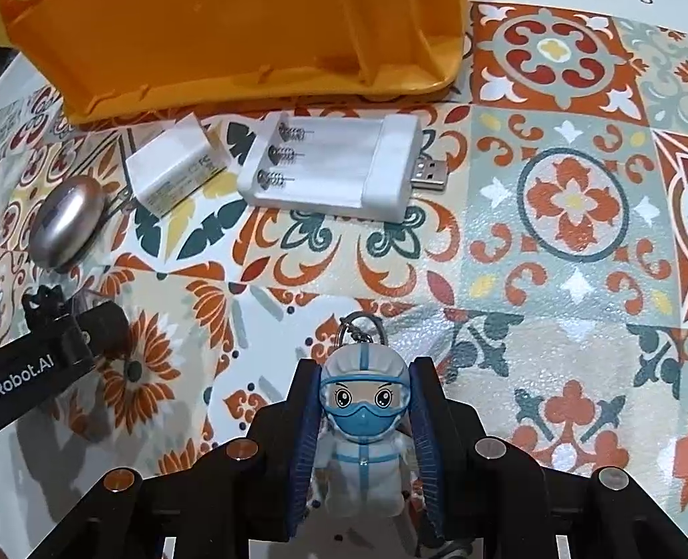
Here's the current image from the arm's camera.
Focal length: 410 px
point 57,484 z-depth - 16.4cm.
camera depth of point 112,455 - 16.2cm.
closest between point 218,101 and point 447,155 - Point 447,155.
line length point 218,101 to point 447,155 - 12.9cm.
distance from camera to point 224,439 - 15.2cm.
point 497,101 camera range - 17.6cm.
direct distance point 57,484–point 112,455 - 5.4cm.
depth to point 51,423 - 17.8cm.
